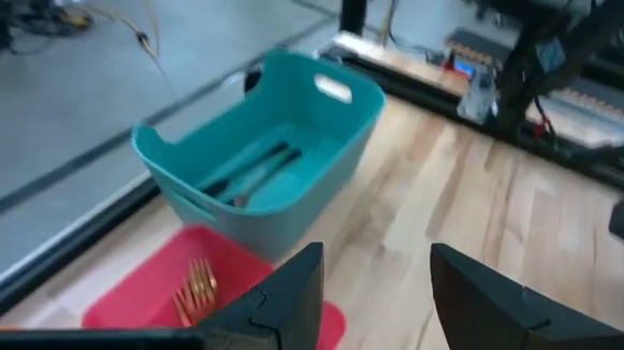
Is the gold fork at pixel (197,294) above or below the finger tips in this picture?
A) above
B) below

B

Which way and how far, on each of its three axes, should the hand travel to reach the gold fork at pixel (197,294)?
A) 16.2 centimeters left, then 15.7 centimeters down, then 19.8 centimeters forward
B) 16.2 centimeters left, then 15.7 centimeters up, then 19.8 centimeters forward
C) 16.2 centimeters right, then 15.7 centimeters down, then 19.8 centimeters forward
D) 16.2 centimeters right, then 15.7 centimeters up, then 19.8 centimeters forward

A

